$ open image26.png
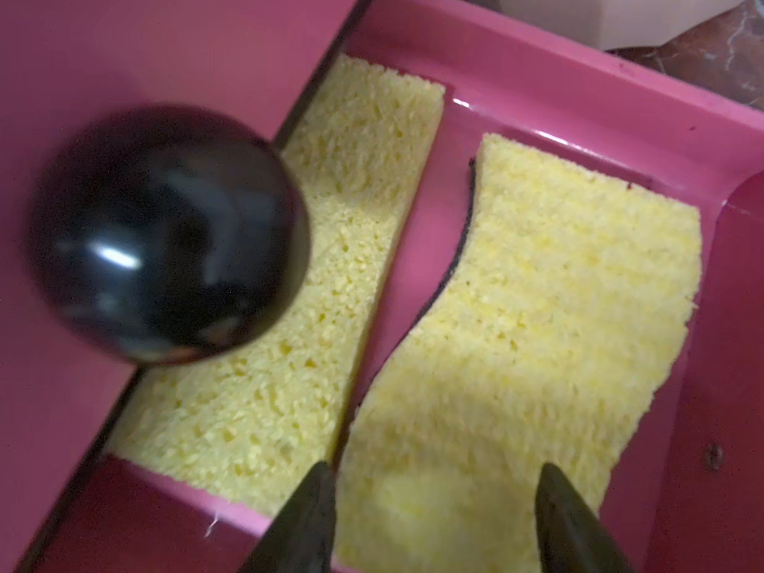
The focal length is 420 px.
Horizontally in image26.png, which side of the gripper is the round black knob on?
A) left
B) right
A)
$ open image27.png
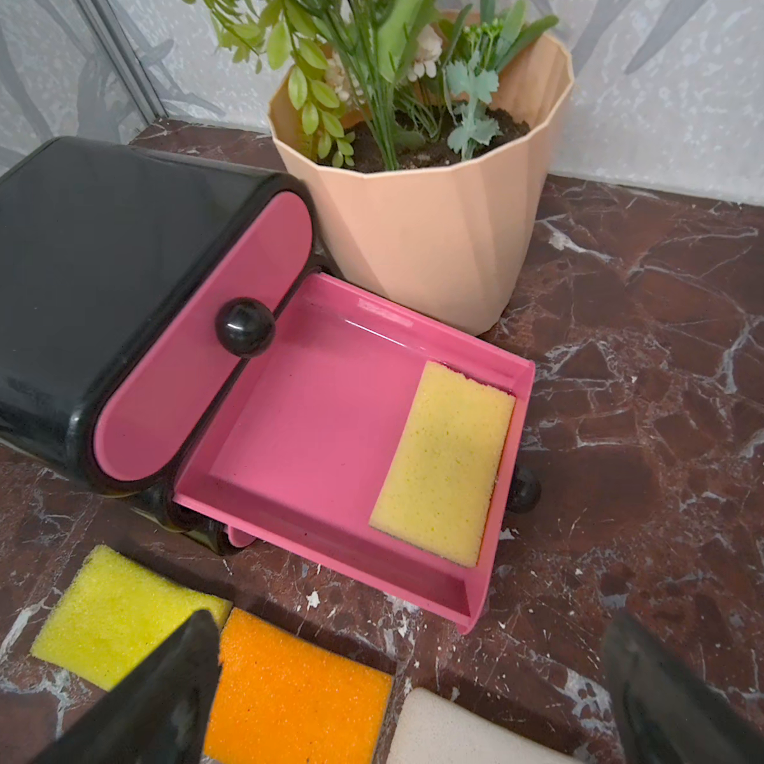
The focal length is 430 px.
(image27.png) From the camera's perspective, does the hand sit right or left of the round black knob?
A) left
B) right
B)
